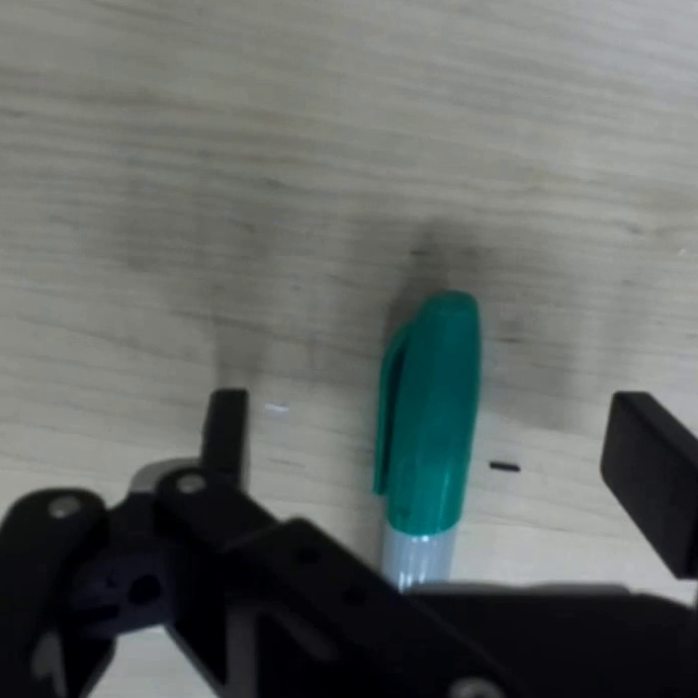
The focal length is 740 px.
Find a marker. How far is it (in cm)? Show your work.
Pixel: (431, 356)
Edge pixels: (377, 437), (471, 443)
Apparent span = √((471 - 377)² + (443 - 437)²) = 94 px
True span ≈ 2.1 cm
Distance = focal length × true span / apparent span = 740 × 2.1 / 94 = 16.5 cm
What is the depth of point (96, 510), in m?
0.109
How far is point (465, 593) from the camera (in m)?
0.096
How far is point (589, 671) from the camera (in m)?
0.083
